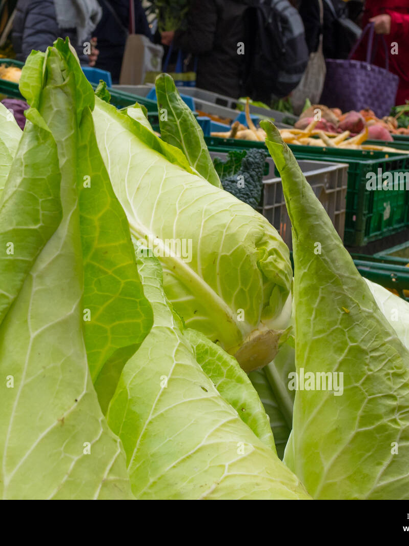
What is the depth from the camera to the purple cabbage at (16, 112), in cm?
203.9
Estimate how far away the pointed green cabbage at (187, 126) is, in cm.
120.2
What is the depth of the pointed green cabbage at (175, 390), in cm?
57.6
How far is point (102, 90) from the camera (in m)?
1.15
